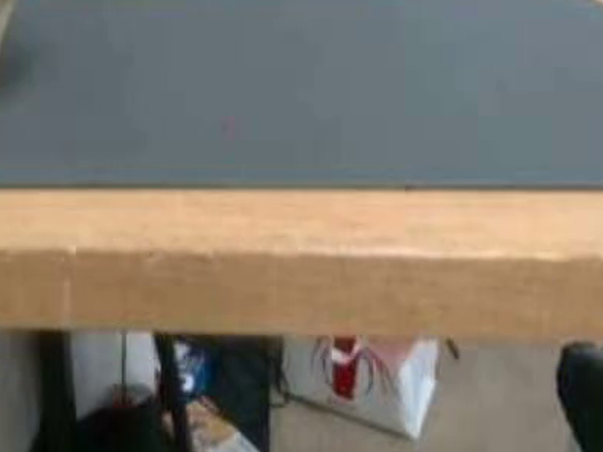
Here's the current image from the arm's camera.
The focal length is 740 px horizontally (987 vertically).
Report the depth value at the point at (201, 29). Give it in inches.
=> around 16.4 inches
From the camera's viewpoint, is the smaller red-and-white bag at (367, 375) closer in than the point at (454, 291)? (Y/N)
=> N
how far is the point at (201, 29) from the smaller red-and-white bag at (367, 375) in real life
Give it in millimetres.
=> around 1051 millimetres
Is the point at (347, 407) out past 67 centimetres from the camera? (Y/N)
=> Y
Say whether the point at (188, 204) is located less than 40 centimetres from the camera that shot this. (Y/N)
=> Y
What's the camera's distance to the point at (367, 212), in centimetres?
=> around 21.6 centimetres
